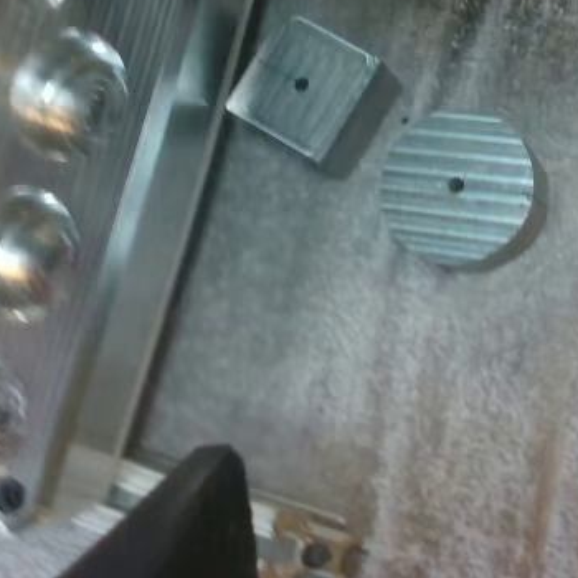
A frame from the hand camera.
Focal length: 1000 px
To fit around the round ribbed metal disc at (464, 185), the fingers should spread 5.1cm.
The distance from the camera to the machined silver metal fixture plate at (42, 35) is 32.1cm.
